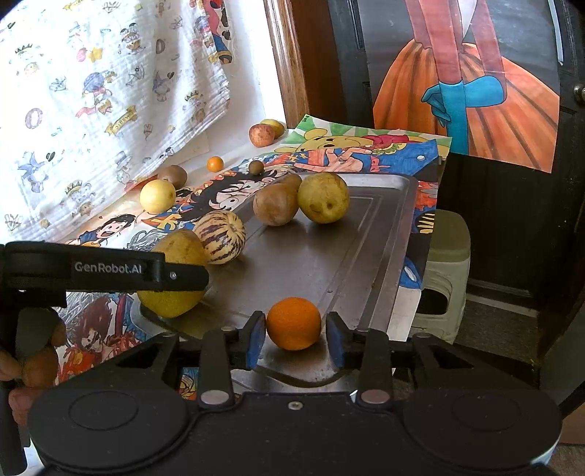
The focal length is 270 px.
the metal tray at 329,256 depth from viewpoint: 23.5 cm
the spot at pixel 285,241 depth from viewpoint: 26.7 cm
the spot at pixel 353,224 depth from viewpoint: 26.9 cm
the spot at pixel 434,300 depth from viewpoint: 68.5 cm
the spot at pixel 139,233 depth from viewpoint: 33.3 cm
the spot at pixel 357,183 depth from viewpoint: 34.2 cm
distance between the metal tray at 329,256 and the spot at pixel 434,300: 58.8 cm
